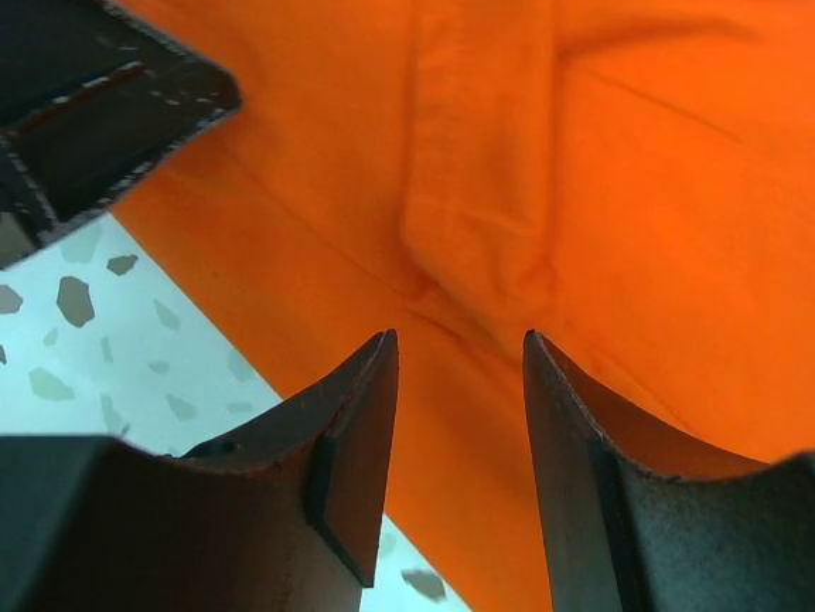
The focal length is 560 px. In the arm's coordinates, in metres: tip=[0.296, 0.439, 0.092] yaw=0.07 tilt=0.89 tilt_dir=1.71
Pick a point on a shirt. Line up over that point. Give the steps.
Shirt: pixel (679, 145)
Spot straight below the gripper: (473, 330)
Error right in the image ≈ 0.078 m
Error up in the image ≈ 0.071 m
Image right, in the arm's axes = (cos(yaw), sin(yaw)) = (cos(0.07), sin(0.07)) = (0.998, 0.070)
Image up, in the arm's axes = (-sin(yaw), cos(yaw)) = (-0.070, 0.998)
Move = error right * image right + error up * image up = 0.078 * (0.998, 0.070) + 0.071 * (-0.070, 0.998) = (0.073, 0.076) m
Target = tip + move = (0.296, 0.439) + (0.073, 0.076) = (0.369, 0.515) m
Length of the move = sqrt(0.073^2 + 0.076^2) = 0.105 m
Lined up before moving (within 0.02 m)? 0.105 >= 0.02, so no
